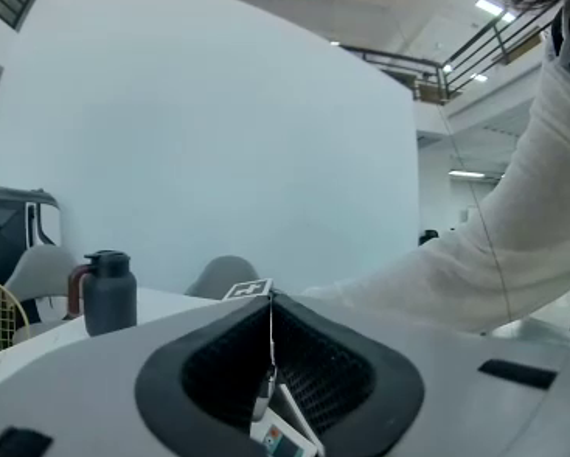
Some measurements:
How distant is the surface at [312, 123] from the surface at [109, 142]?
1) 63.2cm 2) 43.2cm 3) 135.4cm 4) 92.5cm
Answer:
3)
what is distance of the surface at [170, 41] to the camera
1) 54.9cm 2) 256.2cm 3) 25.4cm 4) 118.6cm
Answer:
4)
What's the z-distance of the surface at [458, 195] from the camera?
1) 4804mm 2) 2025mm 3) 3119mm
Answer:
1)
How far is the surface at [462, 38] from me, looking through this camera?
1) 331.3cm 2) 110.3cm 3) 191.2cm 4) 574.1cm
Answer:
1)
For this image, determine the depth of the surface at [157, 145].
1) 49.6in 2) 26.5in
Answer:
1)
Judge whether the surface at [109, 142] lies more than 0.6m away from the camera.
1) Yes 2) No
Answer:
1)
